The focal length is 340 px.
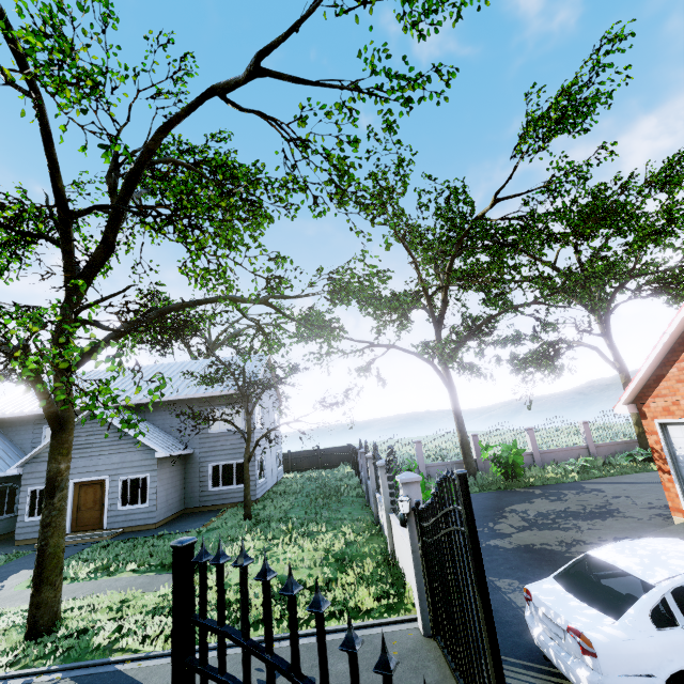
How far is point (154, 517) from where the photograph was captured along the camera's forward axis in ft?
50.1

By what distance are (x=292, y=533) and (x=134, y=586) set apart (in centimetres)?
461

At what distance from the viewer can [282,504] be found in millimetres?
16516

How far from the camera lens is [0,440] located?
18188 mm

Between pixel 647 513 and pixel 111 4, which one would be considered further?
pixel 647 513

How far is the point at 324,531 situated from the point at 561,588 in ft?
27.5

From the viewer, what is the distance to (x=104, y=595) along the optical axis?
886 cm

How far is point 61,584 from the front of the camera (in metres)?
7.66

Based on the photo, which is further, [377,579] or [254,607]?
[377,579]

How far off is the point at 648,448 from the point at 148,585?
2362cm

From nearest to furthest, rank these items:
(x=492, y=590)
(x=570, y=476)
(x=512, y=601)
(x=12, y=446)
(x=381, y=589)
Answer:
(x=512, y=601), (x=492, y=590), (x=381, y=589), (x=570, y=476), (x=12, y=446)

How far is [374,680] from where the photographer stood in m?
4.98

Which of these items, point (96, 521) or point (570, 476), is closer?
point (96, 521)

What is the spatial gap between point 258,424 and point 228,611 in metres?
13.4

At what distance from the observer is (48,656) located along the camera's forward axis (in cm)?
653

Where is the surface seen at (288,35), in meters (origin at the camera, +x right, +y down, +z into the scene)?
(-1.04, -5.91, 6.60)

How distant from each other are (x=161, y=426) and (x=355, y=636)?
20519 millimetres

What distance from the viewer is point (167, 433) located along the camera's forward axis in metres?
19.0

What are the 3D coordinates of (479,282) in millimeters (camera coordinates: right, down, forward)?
(7140, -3084, 17781)

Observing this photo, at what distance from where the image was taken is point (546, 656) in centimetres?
459

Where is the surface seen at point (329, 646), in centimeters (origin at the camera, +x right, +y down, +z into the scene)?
(-21, 527, 593)

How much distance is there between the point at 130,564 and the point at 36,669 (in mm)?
5130

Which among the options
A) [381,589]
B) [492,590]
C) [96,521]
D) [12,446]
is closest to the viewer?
[492,590]
